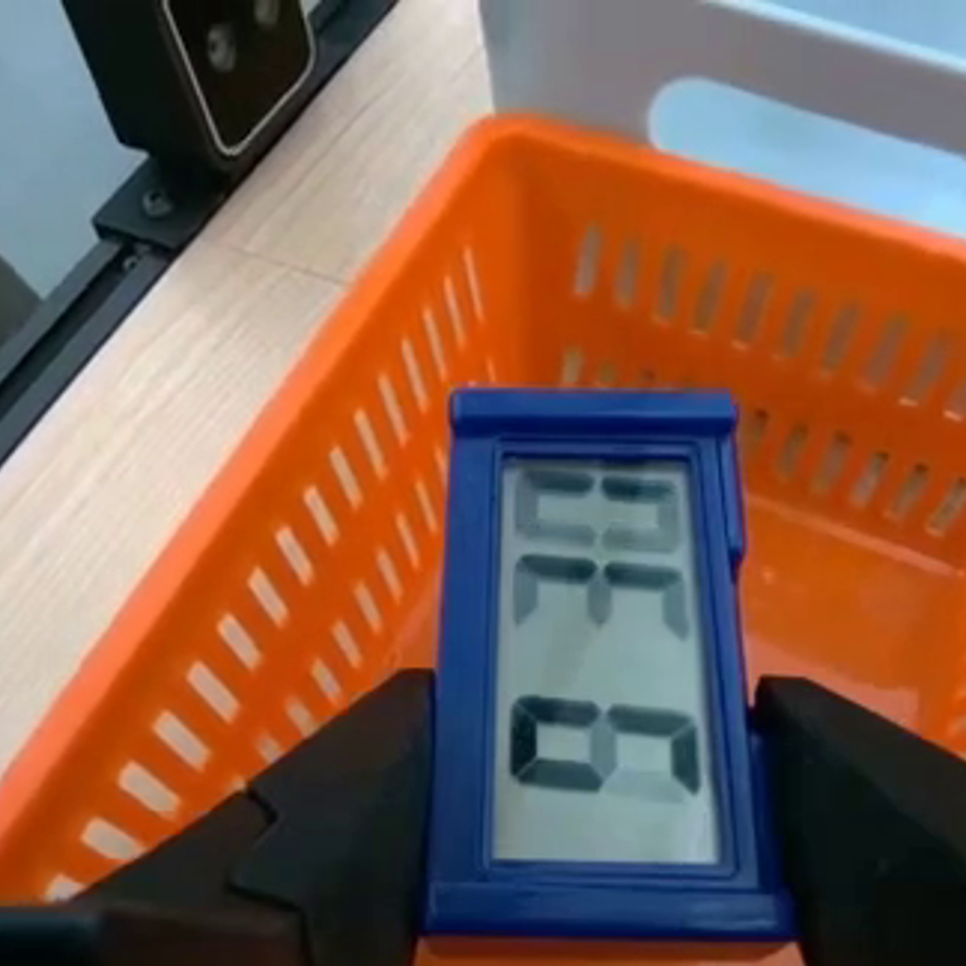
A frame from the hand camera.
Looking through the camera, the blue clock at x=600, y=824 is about 3.5 in away.
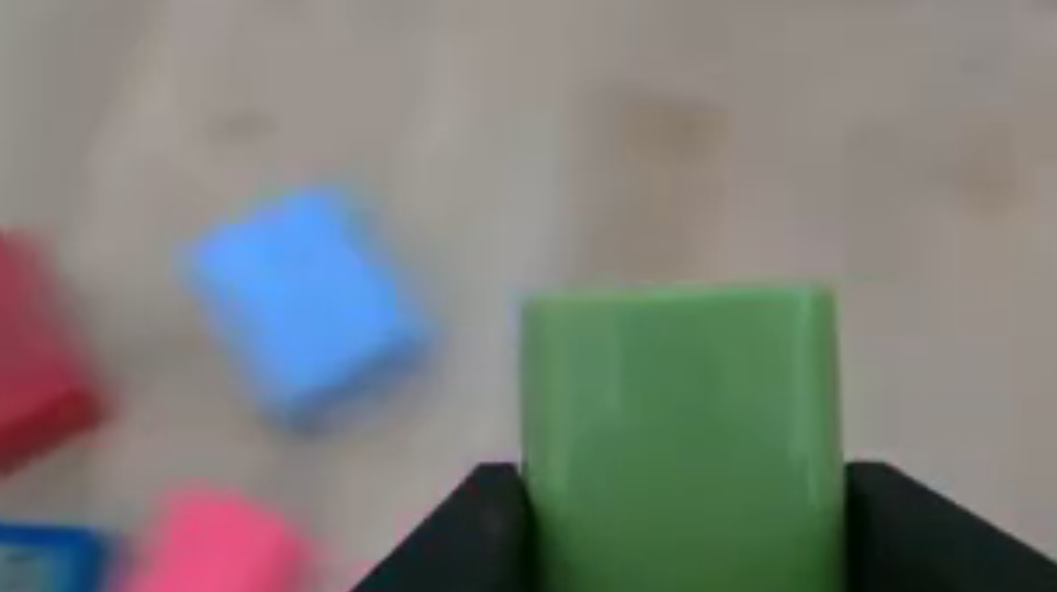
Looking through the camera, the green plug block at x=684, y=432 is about 3.7 in away.
